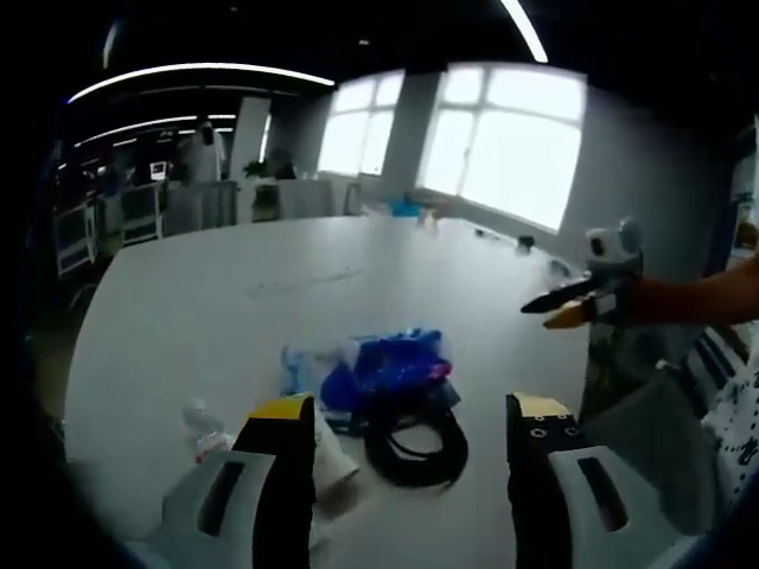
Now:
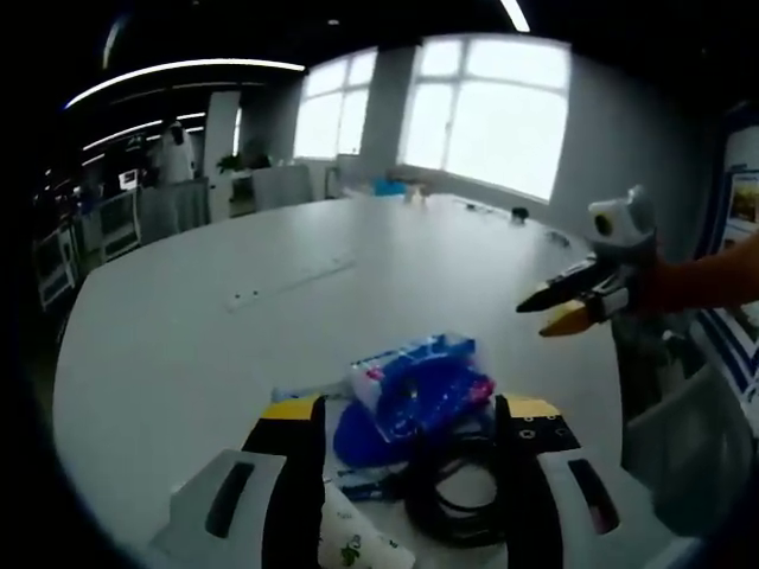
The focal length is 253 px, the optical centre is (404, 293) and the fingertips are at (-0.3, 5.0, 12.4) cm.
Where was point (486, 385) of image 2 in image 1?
[444, 366]
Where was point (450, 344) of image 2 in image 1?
[422, 333]
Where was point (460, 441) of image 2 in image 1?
[417, 402]
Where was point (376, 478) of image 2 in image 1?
[346, 417]
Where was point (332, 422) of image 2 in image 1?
[322, 377]
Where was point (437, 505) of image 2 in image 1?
[390, 447]
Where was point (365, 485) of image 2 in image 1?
[338, 421]
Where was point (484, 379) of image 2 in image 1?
[443, 362]
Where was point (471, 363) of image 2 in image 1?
[435, 349]
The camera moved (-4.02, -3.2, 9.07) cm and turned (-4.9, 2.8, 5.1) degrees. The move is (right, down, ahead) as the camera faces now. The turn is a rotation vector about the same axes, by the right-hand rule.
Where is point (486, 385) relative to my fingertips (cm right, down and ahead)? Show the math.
Same point in image 1: (444, 366)
Lens distortion: too large to triangulate
Estimated depth: about 24.6 cm
Right of the camera: about 8.8 cm
Down from the camera: about 9.9 cm
Offset = (right, down, depth) - fingertips = (8.8, 9.9, 24.6) - (-0.3, 5.0, 12.4) = (9.1, 4.9, 12.2) cm
Would closing now pinch that exact spot? no
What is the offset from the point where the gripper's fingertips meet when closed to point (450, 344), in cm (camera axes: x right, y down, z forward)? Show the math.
Same point in image 1: (422, 333)
Lens distortion: small
Corrected for the turn = (422, 333) rotated by (4.9, -2.8, -5.1) degrees = (412, 310)
Parallax in x = 412 - 450 = -38 px
Pixels from centre = 412 - 404 = 8 px
Depth = (focal length * move right - pixels from centre * move ahead) / parallax = (253 * (-4.02) - 8 * 9.07) / (-38) = (-1017.06 - 72.56) / (-38) = -1089.62 / (-38) = 28.7 cm
Right of the camera: about 5.4 cm
Down from the camera: about 6.0 cm
Offset = (right, down, depth) - fingertips = (5.4, 6.0, 28.7) - (-0.3, 5.0, 12.4) = (5.7, 1.0, 16.3) cm
Would closing now pinch that exact spot? no
